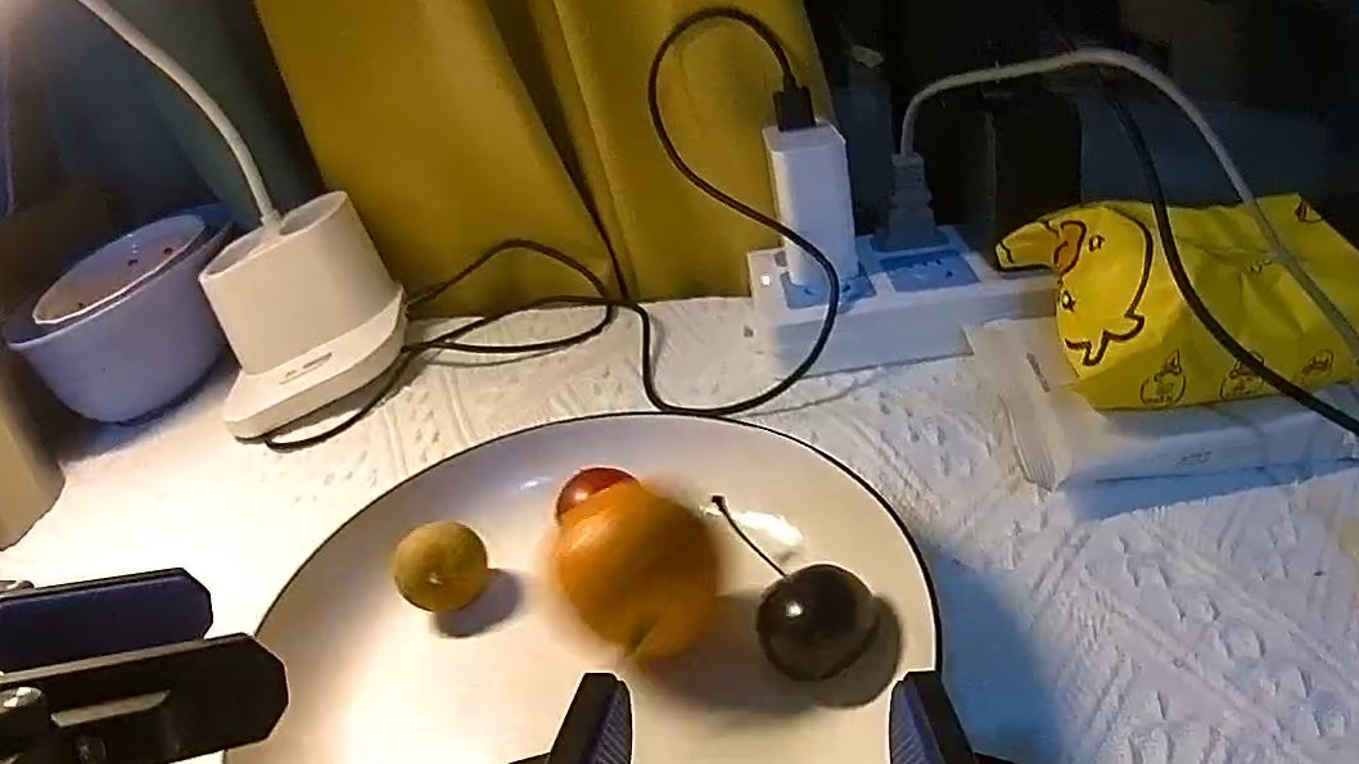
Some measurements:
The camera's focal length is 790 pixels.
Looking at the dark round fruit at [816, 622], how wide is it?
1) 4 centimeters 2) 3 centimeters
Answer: 2
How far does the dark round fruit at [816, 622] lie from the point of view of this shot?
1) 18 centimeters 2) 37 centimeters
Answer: 1
